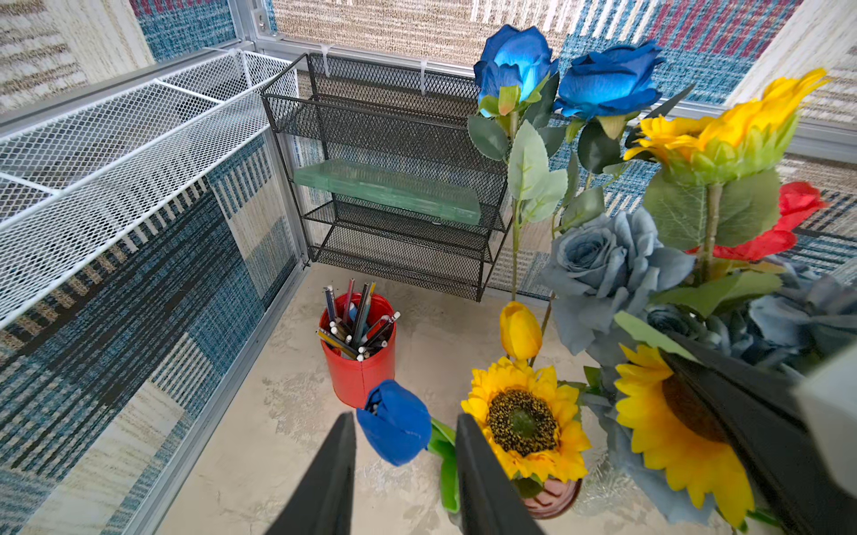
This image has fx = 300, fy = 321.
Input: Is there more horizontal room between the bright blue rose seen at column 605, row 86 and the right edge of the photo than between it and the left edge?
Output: no
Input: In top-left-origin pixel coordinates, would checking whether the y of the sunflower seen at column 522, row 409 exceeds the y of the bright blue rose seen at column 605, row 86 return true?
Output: yes
